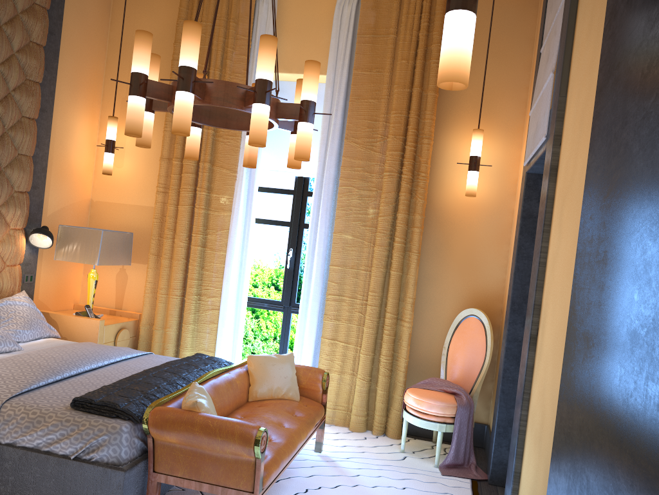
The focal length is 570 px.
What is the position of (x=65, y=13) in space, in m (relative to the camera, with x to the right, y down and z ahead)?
(-2.25, -2.10, 4.87)

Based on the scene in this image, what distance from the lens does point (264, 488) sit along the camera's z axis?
2.80m

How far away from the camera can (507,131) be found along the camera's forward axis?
4705 millimetres

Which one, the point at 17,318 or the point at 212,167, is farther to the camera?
the point at 212,167

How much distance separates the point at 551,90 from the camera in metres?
3.06

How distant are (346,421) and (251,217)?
1946mm

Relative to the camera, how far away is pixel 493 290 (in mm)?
4721

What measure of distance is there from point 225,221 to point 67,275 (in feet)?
5.27

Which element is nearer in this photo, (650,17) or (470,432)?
(650,17)

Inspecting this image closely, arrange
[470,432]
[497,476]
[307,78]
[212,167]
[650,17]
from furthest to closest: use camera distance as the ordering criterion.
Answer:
[212,167] → [470,432] → [497,476] → [307,78] → [650,17]

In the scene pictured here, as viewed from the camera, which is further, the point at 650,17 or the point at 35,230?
the point at 35,230

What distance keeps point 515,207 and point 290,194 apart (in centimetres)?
201

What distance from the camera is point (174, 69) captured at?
5113 millimetres

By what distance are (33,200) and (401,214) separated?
302 centimetres

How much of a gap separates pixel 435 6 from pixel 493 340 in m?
2.79

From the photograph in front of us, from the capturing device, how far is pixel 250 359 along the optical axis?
4030mm

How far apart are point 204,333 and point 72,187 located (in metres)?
1.81

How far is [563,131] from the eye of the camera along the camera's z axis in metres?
2.83

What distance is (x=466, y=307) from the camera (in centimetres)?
476

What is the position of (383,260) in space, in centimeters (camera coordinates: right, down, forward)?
(44, 1, 469)

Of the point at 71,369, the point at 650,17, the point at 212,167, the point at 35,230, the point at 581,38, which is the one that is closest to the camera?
the point at 650,17

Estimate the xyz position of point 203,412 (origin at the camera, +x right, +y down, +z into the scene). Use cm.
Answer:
(-63, 76, 284)

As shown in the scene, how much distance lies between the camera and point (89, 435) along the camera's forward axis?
9.01 ft
